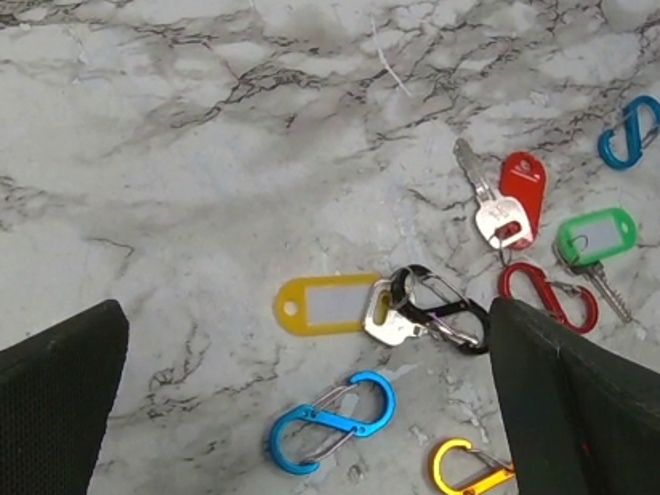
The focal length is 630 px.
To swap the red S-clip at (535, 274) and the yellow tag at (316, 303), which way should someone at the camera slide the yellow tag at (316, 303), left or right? right
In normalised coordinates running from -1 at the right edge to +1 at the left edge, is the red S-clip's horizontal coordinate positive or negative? negative
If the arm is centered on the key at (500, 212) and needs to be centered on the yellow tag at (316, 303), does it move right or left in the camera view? left
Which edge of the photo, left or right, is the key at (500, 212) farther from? left
